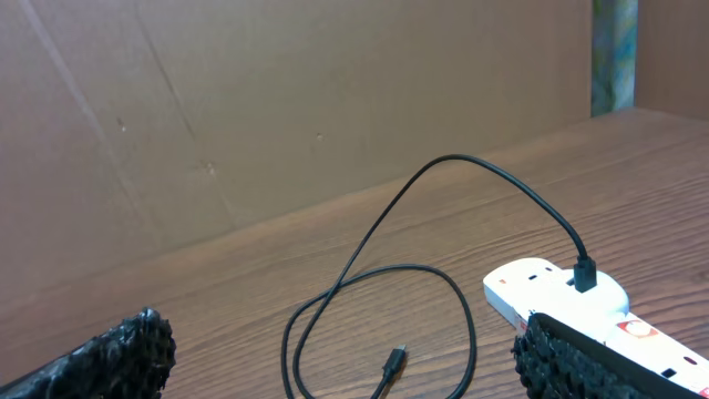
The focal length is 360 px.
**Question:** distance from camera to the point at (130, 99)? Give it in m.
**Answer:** roughly 0.553 metres

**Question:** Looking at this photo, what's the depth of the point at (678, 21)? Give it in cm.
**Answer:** roughly 51.5 centimetres

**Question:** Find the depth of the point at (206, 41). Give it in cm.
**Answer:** roughly 53.4 centimetres

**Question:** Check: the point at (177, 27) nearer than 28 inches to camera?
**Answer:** yes

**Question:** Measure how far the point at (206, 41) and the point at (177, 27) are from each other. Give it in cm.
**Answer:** roughly 4.4 centimetres

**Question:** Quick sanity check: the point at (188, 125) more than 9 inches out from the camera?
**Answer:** yes

